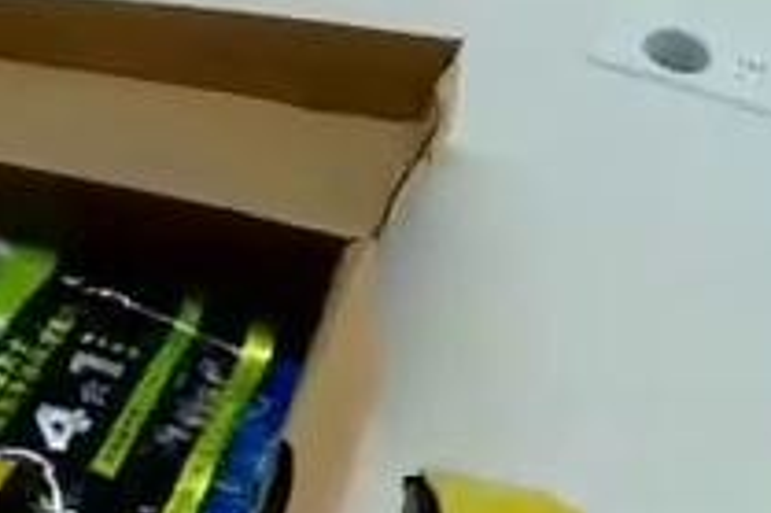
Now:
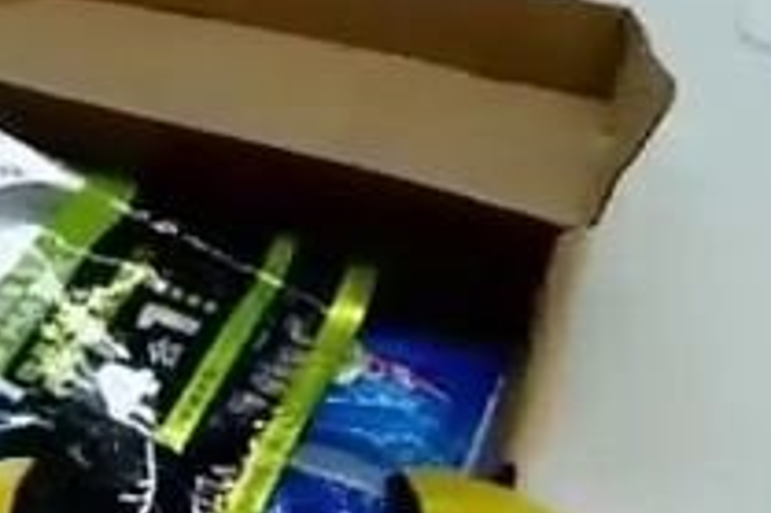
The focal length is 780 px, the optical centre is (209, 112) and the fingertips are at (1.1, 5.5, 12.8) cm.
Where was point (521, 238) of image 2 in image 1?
[316, 253]
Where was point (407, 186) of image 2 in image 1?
[228, 214]
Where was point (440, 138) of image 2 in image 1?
[266, 168]
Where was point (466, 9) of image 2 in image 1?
[303, 49]
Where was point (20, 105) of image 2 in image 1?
out of view
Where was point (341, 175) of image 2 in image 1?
[178, 208]
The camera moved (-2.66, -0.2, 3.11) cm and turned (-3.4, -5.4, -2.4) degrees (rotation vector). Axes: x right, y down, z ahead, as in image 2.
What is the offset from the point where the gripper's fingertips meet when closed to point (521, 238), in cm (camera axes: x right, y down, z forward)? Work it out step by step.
Match in image 1: (316, 253)
Lens distortion: too large to triangulate
Depth: about 17.1 cm
Right of the camera: about 7.3 cm
Down from the camera: about 3.0 cm
Offset = (right, down, depth) - fingertips = (7.3, 3.0, 17.1) - (1.1, 5.5, 12.8) = (6.2, -2.5, 4.3) cm
Is that point where the fingertips would close? no
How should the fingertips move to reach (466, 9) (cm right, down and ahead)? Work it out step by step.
Match in image 1: (303, 49)
Lens distortion: too large to triangulate
Depth: about 31.3 cm
Right of the camera: about 10.8 cm
Down from the camera: about -4.3 cm
Offset = (right, down, depth) - fingertips = (10.8, -4.3, 31.3) - (1.1, 5.5, 12.8) = (9.7, -9.8, 18.5) cm
Is that point where the fingertips would close? no
